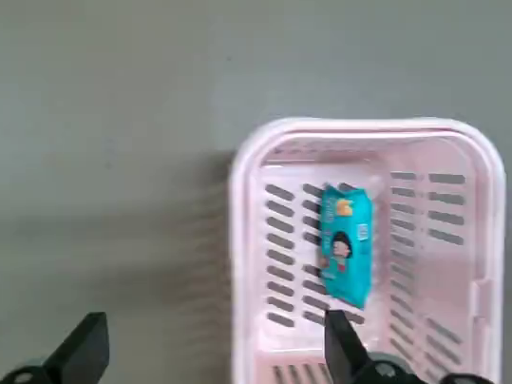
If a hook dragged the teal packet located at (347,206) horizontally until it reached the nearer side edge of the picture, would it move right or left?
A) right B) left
A)

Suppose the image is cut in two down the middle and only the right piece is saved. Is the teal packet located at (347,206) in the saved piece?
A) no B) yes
B)

